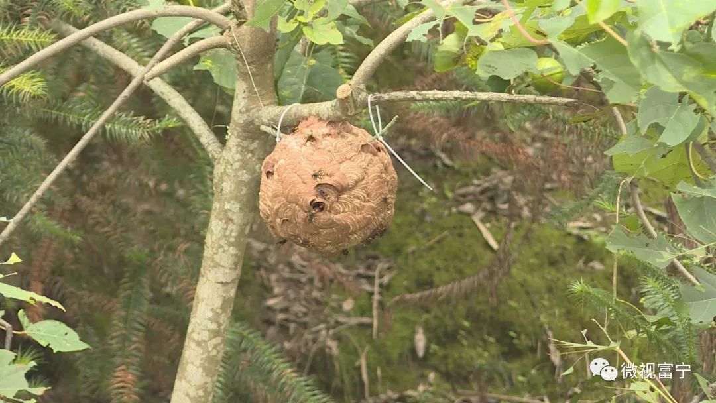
Input: width of the wasp nest located at 328,186?
Output: 21 centimetres
Input: how wide the fern frond located at 113,127 is?
Output: 5 centimetres
Input: What's the depth of the thin twig located at 401,96 in this frame?
Output: 153 centimetres
Input: Longest side of the thin twig located at 401,96 — how long?
Output: 51 centimetres
